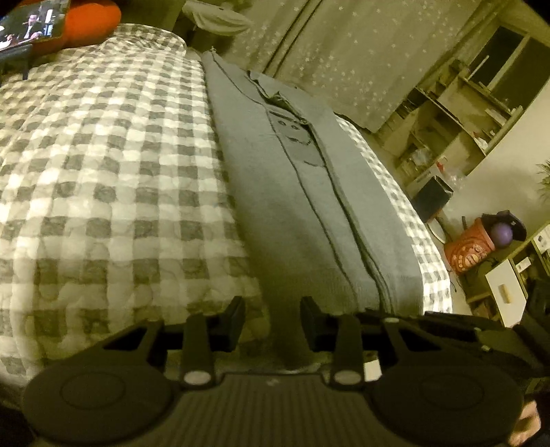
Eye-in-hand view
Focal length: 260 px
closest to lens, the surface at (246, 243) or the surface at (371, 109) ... The surface at (246, 243).
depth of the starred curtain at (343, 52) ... 155 cm.
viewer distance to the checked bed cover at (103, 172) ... 17 cm.
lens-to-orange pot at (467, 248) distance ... 136 cm.
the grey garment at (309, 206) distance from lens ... 25 cm.
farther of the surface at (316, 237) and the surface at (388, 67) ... The surface at (388, 67).
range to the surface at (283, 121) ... 36 cm.
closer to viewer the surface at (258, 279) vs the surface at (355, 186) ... The surface at (258, 279).
